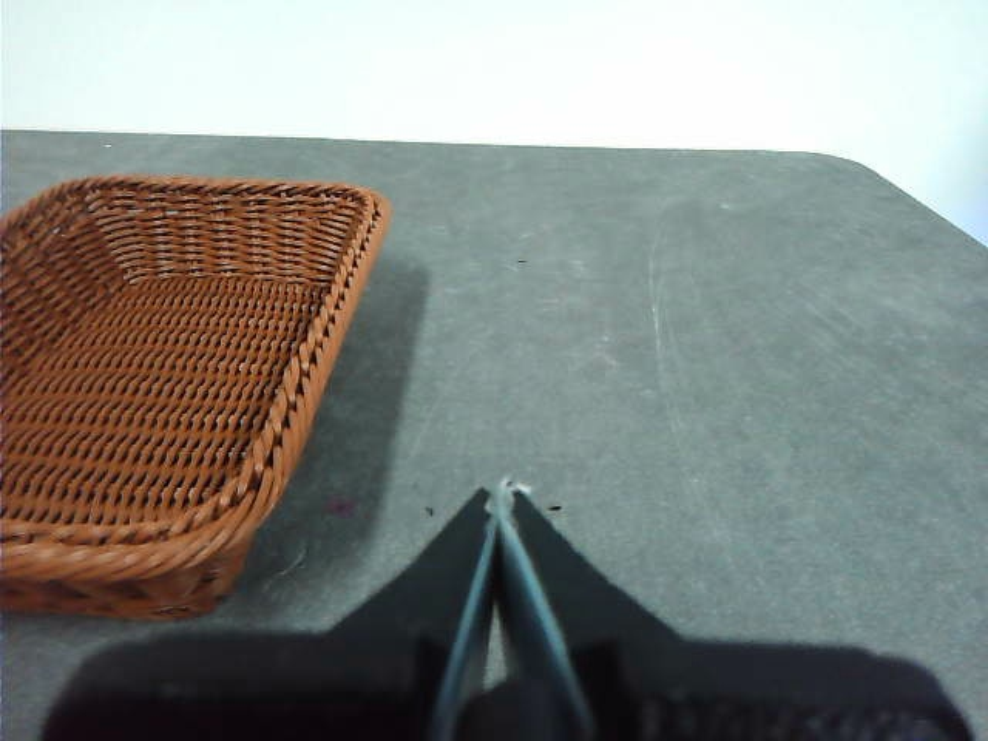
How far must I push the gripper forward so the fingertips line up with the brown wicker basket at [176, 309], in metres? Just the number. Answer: 0.262
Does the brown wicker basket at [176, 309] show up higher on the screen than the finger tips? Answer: yes
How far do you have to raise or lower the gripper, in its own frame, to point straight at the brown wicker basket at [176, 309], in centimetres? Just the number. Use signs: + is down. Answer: 3.8
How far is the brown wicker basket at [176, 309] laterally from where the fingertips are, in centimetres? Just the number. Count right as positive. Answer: -18.4
